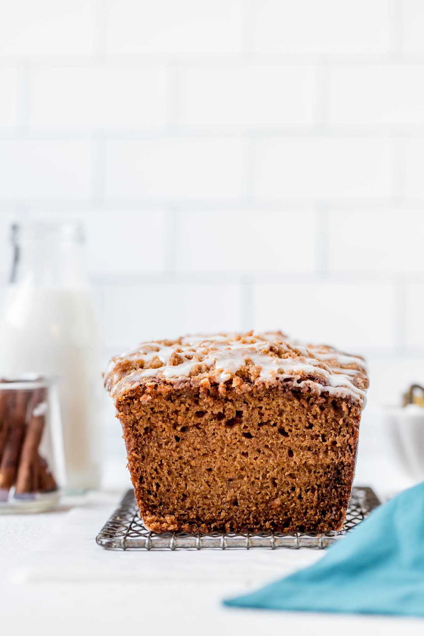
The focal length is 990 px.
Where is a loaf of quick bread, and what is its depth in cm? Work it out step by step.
Position in the image: (240, 431)
Endpoints: (118, 418), (357, 445)
Size in the image = sqrt((357 - 118)^2 + (445 - 418)^2) = 241 px
True size ≈ 10.8 cm
Depth = focal length * true size / size in the image = 990 * 10.8 / 241 = 44.4 cm
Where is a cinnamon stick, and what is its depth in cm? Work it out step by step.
Position in the image: (31, 445)
Endpoints: (22, 493), (41, 388)
Size in the image = sqrt((41 - 22)^2 + (493 - 388)^2) = 107 px
True size ≈ 5.4 cm
Depth = focal length * true size / size in the image = 990 * 5.4 / 107 = 50.0 cm
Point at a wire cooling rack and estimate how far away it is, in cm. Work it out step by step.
Position in the image: (145, 539)
Endpoints: (96, 537), (378, 504)
Size in the image = sqrt((378 - 96)^2 + (537 - 504)^2) = 284 px
True size ≈ 12.5 cm
Depth = focal length * true size / size in the image = 990 * 12.5 / 284 = 43.6 cm
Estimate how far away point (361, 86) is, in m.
0.704
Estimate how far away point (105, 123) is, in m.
0.708
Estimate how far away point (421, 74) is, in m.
0.704
